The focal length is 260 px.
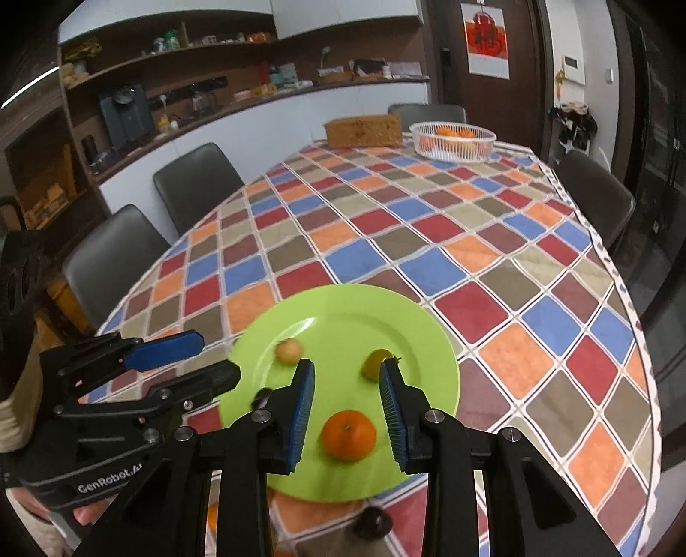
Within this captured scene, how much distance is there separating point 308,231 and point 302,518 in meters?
0.400

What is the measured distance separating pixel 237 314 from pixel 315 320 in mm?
114

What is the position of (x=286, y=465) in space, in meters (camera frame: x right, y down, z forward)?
(-0.018, 0.049, 0.064)

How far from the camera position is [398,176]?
558mm

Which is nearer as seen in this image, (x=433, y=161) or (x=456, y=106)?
(x=433, y=161)

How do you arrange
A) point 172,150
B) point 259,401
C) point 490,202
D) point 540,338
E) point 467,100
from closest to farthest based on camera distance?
point 259,401 < point 540,338 < point 490,202 < point 172,150 < point 467,100

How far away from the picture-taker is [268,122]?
129.6 centimetres

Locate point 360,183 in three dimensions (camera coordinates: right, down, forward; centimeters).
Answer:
(3.0, -25.0, 55.3)

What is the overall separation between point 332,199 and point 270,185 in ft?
0.781

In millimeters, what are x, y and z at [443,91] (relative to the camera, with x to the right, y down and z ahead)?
(763, -1609, 1524)

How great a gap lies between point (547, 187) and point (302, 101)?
1.745 metres

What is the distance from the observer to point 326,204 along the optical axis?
0.498 m

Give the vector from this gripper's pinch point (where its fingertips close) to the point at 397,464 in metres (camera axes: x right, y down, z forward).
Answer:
(0.035, 0.087, 0.033)

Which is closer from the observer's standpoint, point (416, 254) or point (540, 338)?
point (540, 338)

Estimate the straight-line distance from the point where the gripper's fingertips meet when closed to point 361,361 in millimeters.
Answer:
118

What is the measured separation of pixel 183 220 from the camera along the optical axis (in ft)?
2.858

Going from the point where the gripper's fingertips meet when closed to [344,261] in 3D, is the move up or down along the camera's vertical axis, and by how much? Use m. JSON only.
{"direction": "up", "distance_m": 0.083}

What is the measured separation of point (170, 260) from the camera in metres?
0.461

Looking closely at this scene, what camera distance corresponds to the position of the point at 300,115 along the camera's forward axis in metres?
1.549

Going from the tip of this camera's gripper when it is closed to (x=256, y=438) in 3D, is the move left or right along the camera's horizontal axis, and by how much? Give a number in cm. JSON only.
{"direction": "left", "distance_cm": 2.8}

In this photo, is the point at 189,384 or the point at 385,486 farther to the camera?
the point at 385,486

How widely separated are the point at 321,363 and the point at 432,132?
0.831m

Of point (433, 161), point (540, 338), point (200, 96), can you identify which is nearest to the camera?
point (540, 338)

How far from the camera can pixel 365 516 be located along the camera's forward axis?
0.137 meters

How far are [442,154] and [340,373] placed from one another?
0.668 meters

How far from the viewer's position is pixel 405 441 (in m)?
0.072

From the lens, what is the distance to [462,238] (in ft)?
1.189
